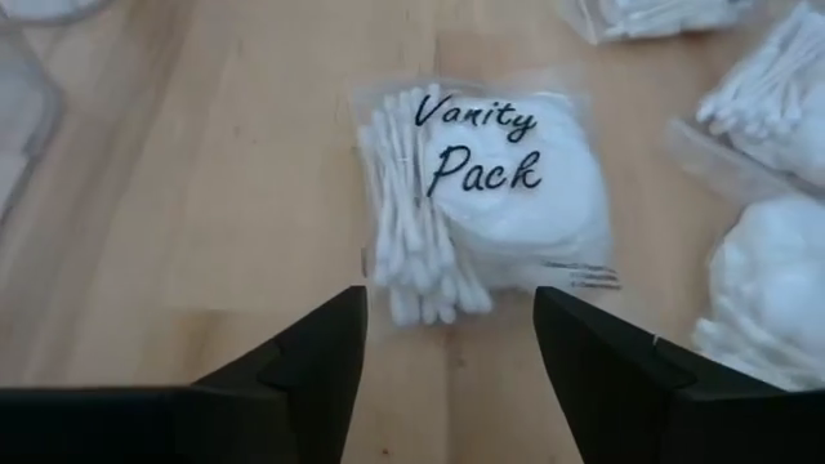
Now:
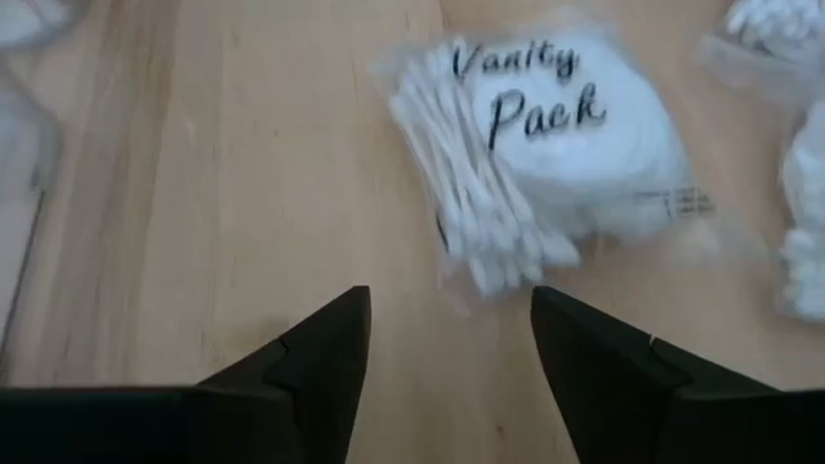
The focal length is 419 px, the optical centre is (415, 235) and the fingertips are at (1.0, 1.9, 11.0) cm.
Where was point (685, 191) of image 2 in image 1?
[593, 268]
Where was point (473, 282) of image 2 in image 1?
[390, 312]
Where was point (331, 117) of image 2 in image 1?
[307, 134]
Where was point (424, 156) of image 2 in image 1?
[376, 187]
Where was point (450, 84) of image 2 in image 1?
[412, 127]
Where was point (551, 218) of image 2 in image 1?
[473, 267]
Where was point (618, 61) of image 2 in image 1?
[571, 134]
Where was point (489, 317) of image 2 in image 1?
[400, 348]
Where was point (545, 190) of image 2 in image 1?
[472, 241]
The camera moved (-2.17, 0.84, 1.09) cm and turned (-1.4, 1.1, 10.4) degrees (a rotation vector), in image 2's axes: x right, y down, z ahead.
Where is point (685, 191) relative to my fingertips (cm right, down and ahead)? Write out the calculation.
Same point in image 1: (593, 268)
Lens distortion: small
Corrected for the turn = (593, 268) rotated by (1.4, -1.1, -10.4) degrees = (586, 226)
Parallax in x = 586 - 685 = -99 px
Pixels from centre = 586 - 415 = 171 px
Depth = (focal length · move right - pixels from centre · move ahead) / parallax = (419 · (-2.17) - 171 · 1.09) / (-99) = (-909.23 - 186.39) / (-99) = -1095.62 / (-99) = 11.1 cm
Right of the camera = (x - centre x) · depth / focal length = (685 - 415) · 11.1 / 419 = 7.2 cm
Down from the camera = (y - centre y) · depth / focal length = (191 - 235) · 11.1 / 419 = -1.2 cm
From the fingertips = (right, down, depth) - fingertips = (7.2, -1.2, 11.1) - (1.0, 1.9, 11.0) = (6.2, -3.1, 0.1) cm
Is that point where the fingertips would close? no
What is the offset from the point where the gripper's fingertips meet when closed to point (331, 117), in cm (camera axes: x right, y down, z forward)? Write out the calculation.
Same point in image 1: (307, 134)
Lens distortion: small
Corrected for the turn = (307, 134) rotated by (1.4, -1.1, -10.4) degrees = (280, 145)
Parallax in x = 280 - 331 = -51 px
Pixels from centre = 280 - 415 = -135 px
Depth = (focal length · move right - pixels from centre · move ahead) / parallax = (419 · (-2.17) - (-135) · 1.09) / (-51) = (-909.23 - (-147.15)) / (-51) = -762.08 / (-51) = 14.9 cm
Right of the camera = (x - centre x) · depth / focal length = (331 - 415) · 14.9 / 419 = -3.0 cm
Down from the camera = (y - centre y) · depth / focal length = (117 - 235) · 14.9 / 419 = -4.2 cm
From the fingertips = (right, down, depth) - fingertips = (-3.0, -4.2, 14.9) - (1.0, 1.9, 11.0) = (-4.0, -6.1, 3.9) cm
Is that point where the fingertips would close? no
